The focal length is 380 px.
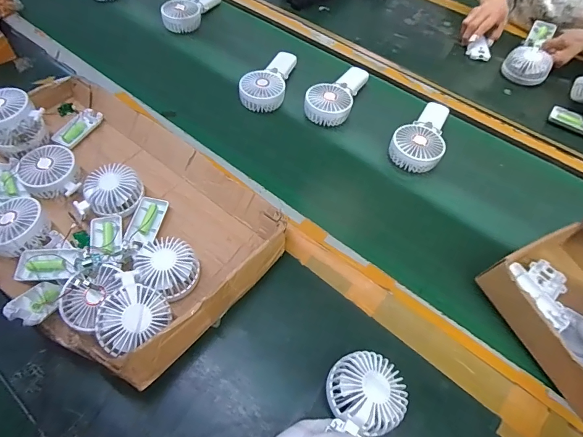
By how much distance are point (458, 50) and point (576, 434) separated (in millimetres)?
790

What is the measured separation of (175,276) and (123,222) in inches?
5.25

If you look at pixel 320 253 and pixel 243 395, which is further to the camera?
pixel 320 253

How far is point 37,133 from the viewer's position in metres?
0.597

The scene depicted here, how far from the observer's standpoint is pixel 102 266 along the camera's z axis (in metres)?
0.480

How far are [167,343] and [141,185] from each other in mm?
277

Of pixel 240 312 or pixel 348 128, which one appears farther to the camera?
pixel 348 128

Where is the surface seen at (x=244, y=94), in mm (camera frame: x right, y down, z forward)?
(-92, -237, 724)

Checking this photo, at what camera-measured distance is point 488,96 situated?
832 millimetres

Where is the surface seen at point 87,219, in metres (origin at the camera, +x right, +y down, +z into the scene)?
(-0.315, 0.002, 0.562)

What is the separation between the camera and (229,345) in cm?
49.8

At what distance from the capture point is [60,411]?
0.426 m

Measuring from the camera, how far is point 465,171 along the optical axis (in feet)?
2.348

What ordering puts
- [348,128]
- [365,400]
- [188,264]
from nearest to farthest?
[365,400]
[188,264]
[348,128]

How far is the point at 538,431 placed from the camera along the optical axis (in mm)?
473

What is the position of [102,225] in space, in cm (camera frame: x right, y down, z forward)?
(-28.5, 1.1, 54.9)

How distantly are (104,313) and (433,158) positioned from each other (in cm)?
56.7

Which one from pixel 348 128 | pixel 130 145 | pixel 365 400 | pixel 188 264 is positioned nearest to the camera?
pixel 365 400

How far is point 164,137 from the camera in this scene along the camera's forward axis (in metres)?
0.641

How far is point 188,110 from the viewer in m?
0.740

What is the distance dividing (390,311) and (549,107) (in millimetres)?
582

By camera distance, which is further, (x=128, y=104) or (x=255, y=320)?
(x=128, y=104)

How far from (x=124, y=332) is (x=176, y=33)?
71.2 centimetres
